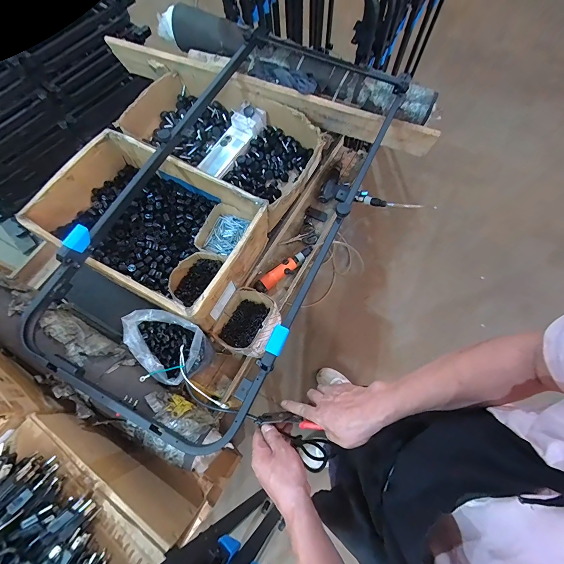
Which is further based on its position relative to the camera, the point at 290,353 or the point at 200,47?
the point at 290,353

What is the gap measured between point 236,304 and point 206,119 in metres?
0.688

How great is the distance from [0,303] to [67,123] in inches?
42.71

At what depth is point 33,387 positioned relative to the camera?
57.5 cm

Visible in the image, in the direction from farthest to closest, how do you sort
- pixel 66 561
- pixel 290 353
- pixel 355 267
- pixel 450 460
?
pixel 355 267
pixel 290 353
pixel 66 561
pixel 450 460

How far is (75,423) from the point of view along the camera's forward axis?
56.0 centimetres

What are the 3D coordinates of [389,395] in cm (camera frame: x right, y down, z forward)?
(16.2, 17.2, 44.0)

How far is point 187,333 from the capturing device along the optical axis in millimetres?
663

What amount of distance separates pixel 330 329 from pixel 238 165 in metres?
0.918

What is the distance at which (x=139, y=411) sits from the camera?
0.538 m

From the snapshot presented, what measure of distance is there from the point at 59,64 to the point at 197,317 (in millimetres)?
1295

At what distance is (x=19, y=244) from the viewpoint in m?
1.496

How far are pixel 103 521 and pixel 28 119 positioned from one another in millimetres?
1502

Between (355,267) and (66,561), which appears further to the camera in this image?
(355,267)

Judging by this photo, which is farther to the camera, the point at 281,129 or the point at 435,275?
the point at 435,275

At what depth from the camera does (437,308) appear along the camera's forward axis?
5.017ft

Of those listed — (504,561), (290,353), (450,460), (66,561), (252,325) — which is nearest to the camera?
(504,561)

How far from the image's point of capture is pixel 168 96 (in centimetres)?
100.3

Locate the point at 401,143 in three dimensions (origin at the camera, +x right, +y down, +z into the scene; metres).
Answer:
(0.370, -0.430, 0.919)

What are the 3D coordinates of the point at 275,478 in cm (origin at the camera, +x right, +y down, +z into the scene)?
(-0.9, 30.0, 44.1)

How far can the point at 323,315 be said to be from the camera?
59.46 inches

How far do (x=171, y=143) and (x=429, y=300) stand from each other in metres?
1.386

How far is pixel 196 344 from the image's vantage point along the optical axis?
2.088 feet
